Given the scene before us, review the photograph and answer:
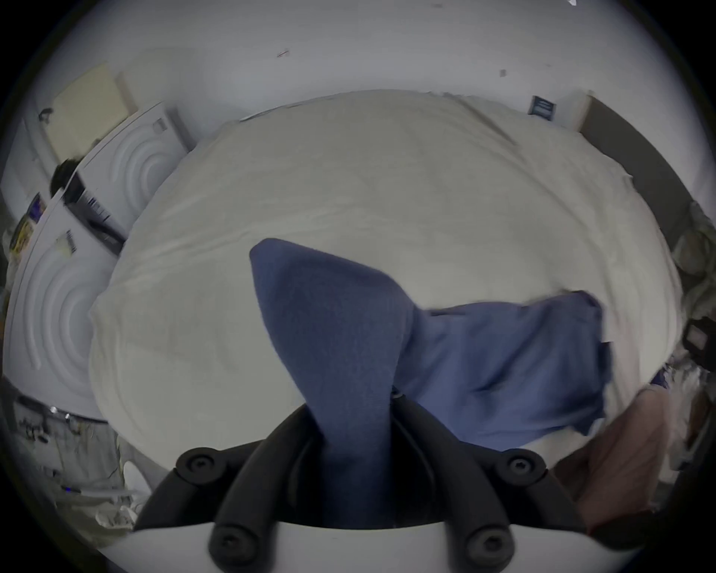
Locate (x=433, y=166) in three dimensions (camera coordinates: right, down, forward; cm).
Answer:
(13.5, -21.9, 33.0)

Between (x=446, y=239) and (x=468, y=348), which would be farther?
(x=446, y=239)

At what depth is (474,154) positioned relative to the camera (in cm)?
34.3

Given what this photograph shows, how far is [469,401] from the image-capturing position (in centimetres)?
15.8

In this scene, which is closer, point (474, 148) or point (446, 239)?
point (446, 239)

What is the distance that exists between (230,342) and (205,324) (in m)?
0.057

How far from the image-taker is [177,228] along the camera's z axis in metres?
0.358

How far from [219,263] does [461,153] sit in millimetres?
493

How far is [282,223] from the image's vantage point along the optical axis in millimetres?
300

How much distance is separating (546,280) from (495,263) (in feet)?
0.290

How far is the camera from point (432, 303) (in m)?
0.225

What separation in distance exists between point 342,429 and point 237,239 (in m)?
0.325

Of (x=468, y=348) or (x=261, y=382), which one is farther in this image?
(x=261, y=382)

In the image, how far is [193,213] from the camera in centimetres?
36.9

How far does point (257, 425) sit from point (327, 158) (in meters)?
0.453

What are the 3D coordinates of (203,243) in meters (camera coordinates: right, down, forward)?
(-0.281, -0.080, 0.314)

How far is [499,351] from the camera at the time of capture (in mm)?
176

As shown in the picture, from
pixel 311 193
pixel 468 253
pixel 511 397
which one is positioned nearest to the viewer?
pixel 511 397

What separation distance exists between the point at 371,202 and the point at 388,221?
0.045 meters

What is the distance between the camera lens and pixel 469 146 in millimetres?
360

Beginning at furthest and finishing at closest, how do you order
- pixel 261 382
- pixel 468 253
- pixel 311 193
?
pixel 311 193 → pixel 468 253 → pixel 261 382

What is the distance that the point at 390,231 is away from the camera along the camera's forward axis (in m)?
0.271

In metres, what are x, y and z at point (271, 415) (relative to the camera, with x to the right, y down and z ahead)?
(-0.093, 0.137, 0.189)
